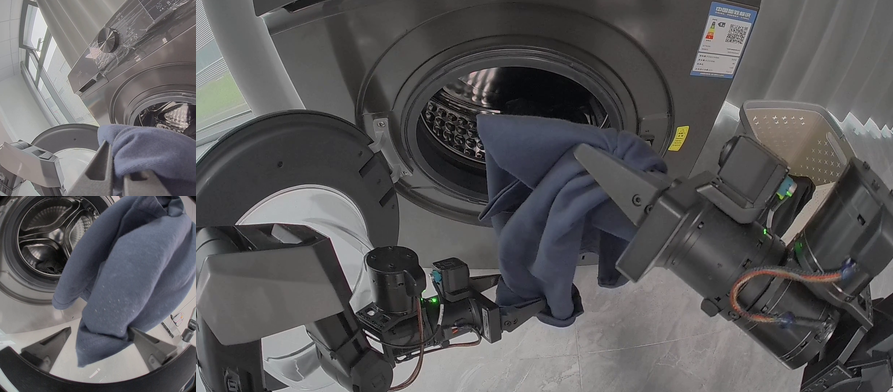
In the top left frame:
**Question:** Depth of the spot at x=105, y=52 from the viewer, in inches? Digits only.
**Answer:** 9.4

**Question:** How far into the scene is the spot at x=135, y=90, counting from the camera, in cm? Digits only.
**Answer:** 27.1

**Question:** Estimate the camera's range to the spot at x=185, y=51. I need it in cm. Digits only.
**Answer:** 14.0

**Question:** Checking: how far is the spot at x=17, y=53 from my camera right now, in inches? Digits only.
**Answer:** 107.2

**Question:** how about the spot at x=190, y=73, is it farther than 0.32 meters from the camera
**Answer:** nope

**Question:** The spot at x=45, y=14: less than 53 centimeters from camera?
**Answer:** nope

